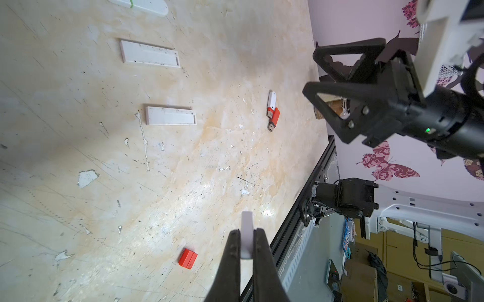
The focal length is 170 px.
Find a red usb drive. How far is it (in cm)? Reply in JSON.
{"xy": [275, 117], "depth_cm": 35.9}
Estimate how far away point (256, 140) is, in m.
0.316
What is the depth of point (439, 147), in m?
0.193
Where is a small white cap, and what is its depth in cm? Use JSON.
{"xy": [247, 222], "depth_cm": 9.8}
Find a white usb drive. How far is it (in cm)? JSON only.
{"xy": [272, 99], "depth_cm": 35.2}
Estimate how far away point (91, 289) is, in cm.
13.9
